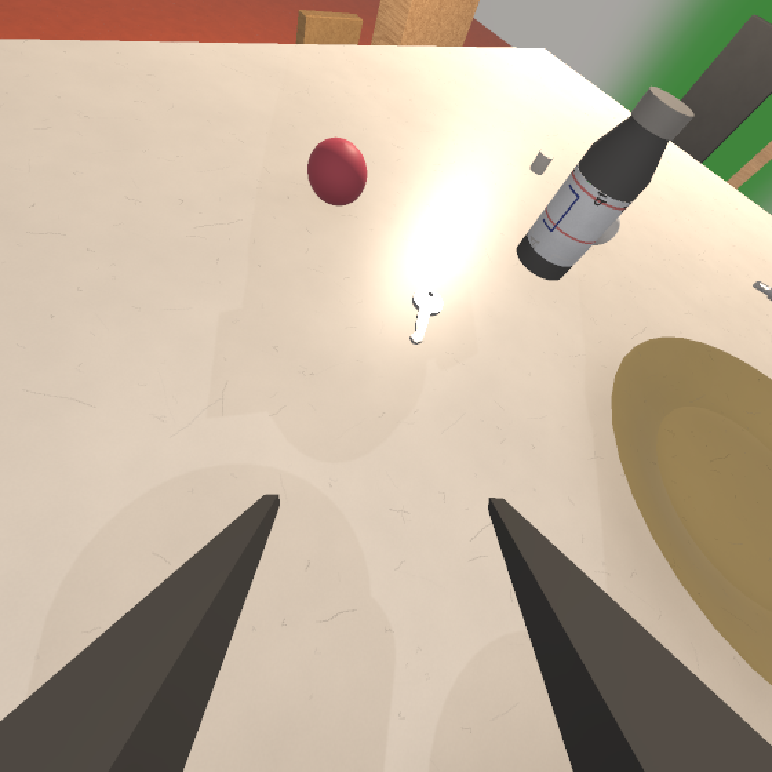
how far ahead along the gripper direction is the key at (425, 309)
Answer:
13 centimeters
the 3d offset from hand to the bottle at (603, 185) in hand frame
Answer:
right by 14 centimeters; up by 12 centimeters; forward by 16 centimeters
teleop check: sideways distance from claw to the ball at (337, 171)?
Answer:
left by 3 centimeters
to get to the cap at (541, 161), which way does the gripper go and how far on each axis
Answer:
right by 16 centimeters; up by 17 centimeters; forward by 34 centimeters
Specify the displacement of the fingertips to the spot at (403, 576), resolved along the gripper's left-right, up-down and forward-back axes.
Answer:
right by 1 centimeter; down by 5 centimeters; forward by 2 centimeters
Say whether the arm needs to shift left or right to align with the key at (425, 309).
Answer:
right
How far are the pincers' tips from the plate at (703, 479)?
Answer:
23 centimeters
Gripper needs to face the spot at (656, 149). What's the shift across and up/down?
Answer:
right by 16 centimeters; up by 14 centimeters
